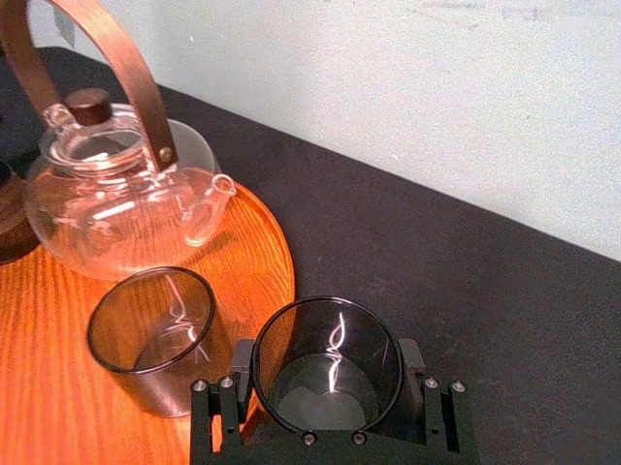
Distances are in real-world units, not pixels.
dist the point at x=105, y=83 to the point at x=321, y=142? Approximately 38.2 cm
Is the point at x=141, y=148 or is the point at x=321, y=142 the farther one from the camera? The point at x=321, y=142
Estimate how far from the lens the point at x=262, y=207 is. Approximately 33.1 cm
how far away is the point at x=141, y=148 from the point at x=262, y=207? Approximately 10.9 cm
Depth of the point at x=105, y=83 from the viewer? Approximately 58.4 cm
